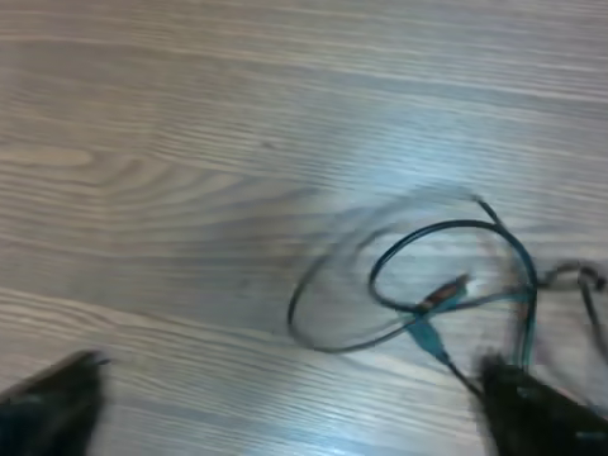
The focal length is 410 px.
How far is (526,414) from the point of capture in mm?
77

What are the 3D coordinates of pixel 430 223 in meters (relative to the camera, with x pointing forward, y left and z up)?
(0.321, -0.097, 0.003)

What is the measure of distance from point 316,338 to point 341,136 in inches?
6.34

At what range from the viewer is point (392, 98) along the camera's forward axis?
1.051ft

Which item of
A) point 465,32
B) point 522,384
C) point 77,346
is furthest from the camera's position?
point 77,346

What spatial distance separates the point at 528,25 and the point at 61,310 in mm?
437

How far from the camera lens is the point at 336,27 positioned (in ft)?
1.056

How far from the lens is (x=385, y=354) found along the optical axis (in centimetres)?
32.4

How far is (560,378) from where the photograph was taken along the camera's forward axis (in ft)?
1.042

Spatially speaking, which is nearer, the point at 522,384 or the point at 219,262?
the point at 522,384

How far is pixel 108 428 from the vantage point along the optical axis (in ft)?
1.110

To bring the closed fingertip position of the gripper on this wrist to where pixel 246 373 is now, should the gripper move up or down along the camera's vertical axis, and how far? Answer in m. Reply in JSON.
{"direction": "down", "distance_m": 0.083}

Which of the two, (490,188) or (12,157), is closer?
(490,188)

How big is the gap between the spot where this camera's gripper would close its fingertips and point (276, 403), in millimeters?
259

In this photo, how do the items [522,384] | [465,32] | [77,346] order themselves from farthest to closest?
[77,346] → [465,32] → [522,384]

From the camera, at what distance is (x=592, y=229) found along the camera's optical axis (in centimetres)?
31.4

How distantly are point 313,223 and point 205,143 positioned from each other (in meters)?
0.108

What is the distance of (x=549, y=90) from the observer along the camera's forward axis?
314 mm

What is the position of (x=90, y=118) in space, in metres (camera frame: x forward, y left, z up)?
(0.334, 0.176, 0.091)

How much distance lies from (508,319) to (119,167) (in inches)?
13.05

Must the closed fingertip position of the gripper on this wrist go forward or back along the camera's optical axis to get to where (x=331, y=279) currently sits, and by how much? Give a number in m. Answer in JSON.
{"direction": "forward", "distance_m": 0.230}

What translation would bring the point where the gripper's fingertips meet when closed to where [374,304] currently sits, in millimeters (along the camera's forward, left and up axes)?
(229, -58, -26)

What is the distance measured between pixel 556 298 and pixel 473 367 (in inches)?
3.26

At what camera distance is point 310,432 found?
32.9 cm

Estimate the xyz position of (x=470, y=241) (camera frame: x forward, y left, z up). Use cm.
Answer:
(31.9, -12.8, -1.0)

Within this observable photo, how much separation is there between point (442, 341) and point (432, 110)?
17.9cm
